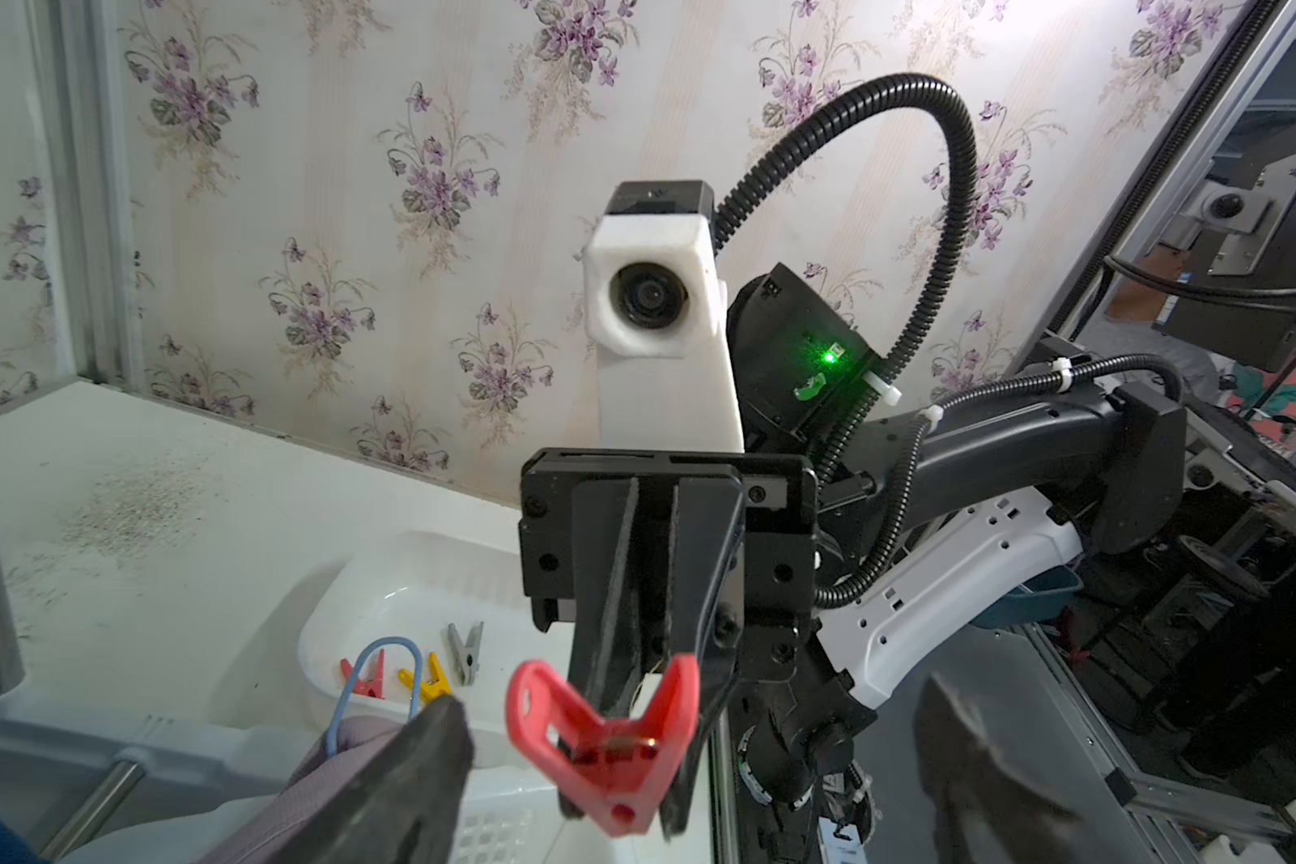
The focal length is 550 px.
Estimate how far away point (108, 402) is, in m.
0.564
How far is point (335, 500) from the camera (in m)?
0.570
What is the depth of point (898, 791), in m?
0.534
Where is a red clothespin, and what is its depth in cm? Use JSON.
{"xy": [618, 771], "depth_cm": 9.9}
